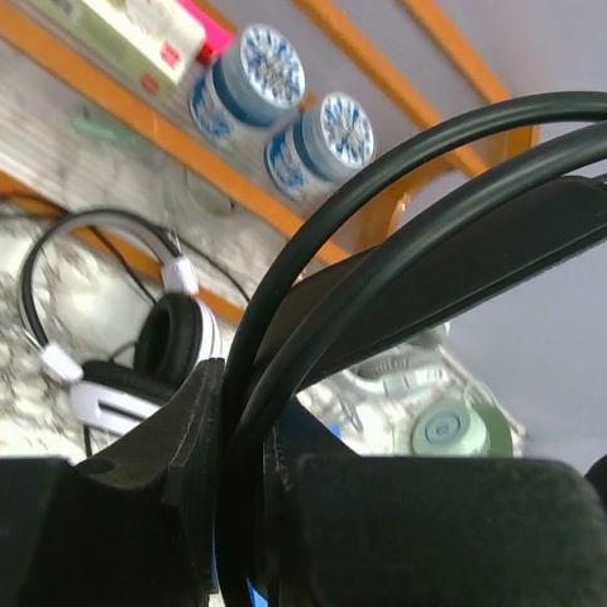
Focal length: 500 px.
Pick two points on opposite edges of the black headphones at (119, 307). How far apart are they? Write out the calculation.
Physical size ≈ 15.5 cm
Edges: (42, 361), (188, 259)
Size in pixels = √((188 - 42)² + (361 - 259)²) = 178 px
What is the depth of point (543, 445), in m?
0.908
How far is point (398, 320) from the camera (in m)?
0.103
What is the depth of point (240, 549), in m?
0.097
